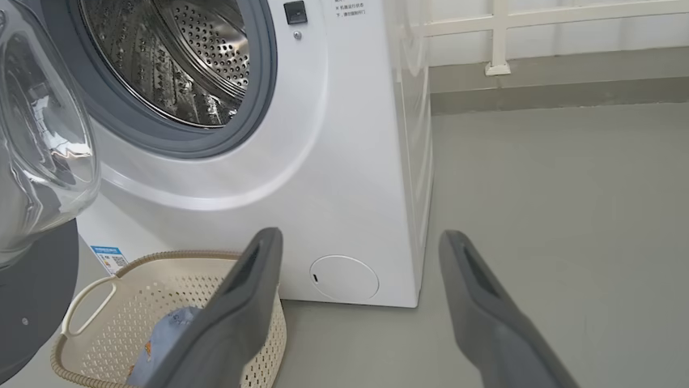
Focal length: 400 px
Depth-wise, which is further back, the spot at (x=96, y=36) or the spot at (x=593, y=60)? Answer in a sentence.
The more distant is the spot at (x=593, y=60).
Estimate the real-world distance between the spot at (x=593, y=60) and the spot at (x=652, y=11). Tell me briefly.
Roughly 186 millimeters in a straight line.
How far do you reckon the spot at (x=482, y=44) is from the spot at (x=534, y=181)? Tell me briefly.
Approximately 532 millimeters.
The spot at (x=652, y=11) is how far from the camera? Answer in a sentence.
It's roughly 1002 millimeters from the lens.
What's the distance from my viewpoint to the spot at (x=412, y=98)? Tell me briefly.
531 millimeters or so.
